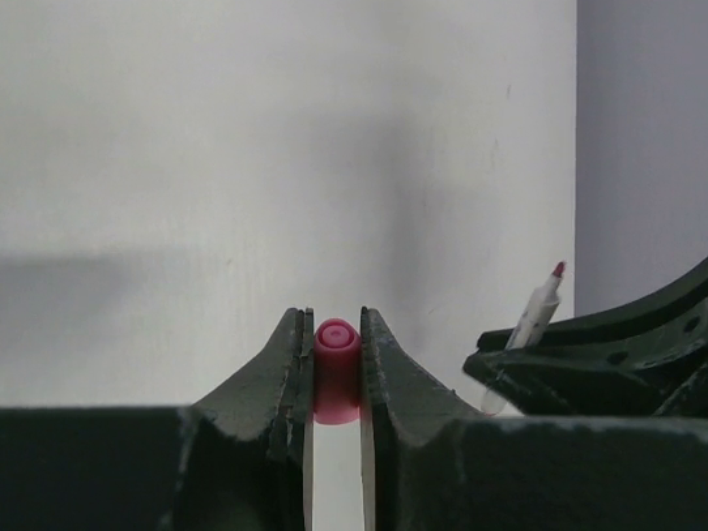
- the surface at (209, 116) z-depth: 0.20 m
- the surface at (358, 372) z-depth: 0.12 m
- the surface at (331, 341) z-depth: 0.12 m
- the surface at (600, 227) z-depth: 0.57 m
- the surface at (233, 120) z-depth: 0.21 m
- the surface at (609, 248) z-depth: 0.57 m
